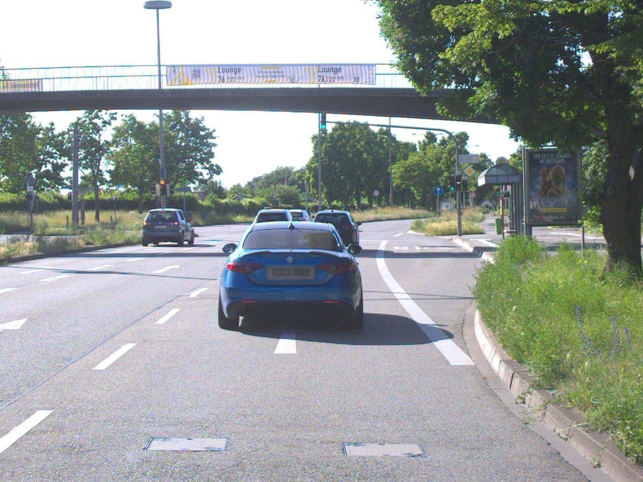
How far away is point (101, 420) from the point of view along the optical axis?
1104cm

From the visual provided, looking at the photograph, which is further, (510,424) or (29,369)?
(29,369)

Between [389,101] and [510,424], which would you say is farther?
[389,101]

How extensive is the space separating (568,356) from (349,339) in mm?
6218

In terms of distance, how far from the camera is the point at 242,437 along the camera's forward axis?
1036cm

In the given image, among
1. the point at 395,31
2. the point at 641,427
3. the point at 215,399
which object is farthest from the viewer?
the point at 395,31

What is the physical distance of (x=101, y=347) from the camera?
17010mm

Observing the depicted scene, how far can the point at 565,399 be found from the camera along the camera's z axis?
11.6m

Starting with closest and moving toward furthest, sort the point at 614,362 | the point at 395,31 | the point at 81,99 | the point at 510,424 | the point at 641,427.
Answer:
the point at 641,427
the point at 510,424
the point at 614,362
the point at 395,31
the point at 81,99

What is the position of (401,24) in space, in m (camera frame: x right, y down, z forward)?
(1.30, -3.49, 23.85)

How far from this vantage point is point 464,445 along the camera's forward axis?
10.1 metres

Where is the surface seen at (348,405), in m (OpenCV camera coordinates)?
(0.23, 1.37, 12.33)

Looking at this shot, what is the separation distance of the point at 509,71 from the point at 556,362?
11.3 m

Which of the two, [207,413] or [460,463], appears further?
[207,413]

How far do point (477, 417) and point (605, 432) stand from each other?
2077 mm

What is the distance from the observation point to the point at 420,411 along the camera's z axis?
11965mm

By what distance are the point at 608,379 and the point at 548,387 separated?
0.63 metres

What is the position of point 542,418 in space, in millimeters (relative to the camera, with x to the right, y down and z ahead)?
(1684, 1346, 11250)

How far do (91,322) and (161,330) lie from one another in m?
1.86

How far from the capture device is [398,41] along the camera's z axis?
2678 cm

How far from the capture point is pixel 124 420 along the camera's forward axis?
11047mm

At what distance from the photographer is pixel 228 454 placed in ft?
31.4

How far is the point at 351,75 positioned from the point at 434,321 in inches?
1377
